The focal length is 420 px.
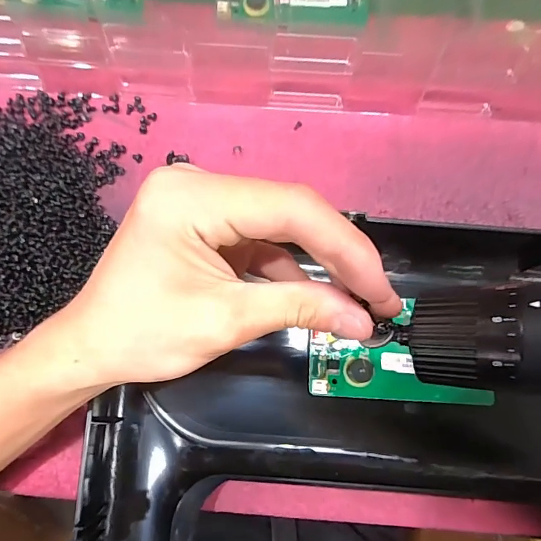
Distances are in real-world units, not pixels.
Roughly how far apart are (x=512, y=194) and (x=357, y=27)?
15.5 centimetres

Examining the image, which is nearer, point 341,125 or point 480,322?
point 480,322

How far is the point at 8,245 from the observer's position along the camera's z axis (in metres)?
0.230

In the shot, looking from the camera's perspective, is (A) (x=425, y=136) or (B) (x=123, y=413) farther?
(A) (x=425, y=136)

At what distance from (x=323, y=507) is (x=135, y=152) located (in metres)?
0.247

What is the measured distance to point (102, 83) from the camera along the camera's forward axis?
28.2 cm

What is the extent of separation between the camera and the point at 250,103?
0.294 meters

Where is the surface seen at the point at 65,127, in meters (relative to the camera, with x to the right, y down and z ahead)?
(-0.136, -0.093, 0.272)

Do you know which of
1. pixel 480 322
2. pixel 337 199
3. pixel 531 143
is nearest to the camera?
pixel 480 322

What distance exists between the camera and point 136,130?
280 mm

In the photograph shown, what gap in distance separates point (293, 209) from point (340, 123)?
18.7 cm

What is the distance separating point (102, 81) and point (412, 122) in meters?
0.209

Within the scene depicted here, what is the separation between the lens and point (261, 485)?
9.16 inches

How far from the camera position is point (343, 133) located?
0.300m

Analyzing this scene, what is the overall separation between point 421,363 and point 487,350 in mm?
20

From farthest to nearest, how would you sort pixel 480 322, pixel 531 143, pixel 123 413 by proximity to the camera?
pixel 531 143, pixel 123 413, pixel 480 322

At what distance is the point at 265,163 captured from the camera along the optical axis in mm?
285

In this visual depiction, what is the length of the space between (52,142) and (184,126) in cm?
8.6

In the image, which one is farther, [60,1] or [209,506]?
[60,1]

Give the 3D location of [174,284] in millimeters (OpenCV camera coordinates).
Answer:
(-33, 5, 140)

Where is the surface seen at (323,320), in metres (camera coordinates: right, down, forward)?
(0.019, 0.019, 0.157)

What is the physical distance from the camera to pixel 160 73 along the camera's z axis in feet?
0.950

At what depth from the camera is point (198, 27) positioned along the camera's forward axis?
0.304 metres
